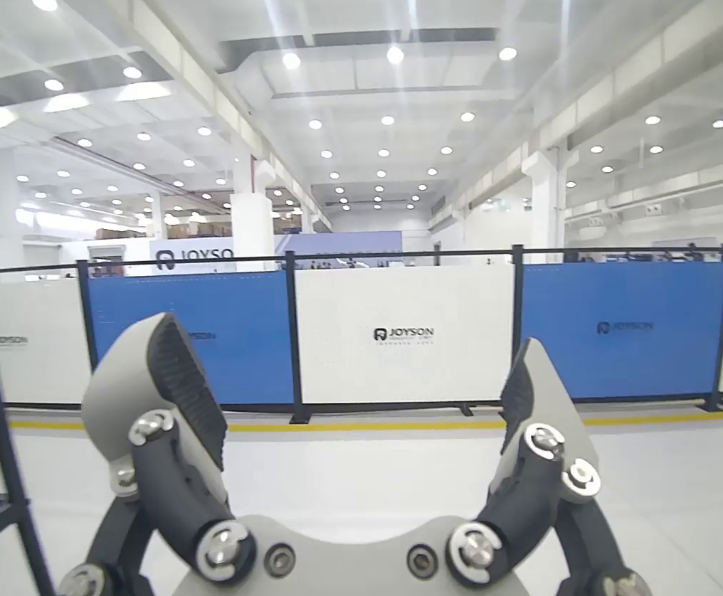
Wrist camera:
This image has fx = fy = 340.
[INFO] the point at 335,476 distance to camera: 169.3 centimeters.
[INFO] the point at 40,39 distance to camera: 403.3 centimeters.
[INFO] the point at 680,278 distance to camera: 217.9 centimeters.
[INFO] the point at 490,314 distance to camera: 227.1 centimeters.
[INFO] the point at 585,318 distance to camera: 224.0 centimeters.
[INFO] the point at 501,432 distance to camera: 213.3 centimeters.
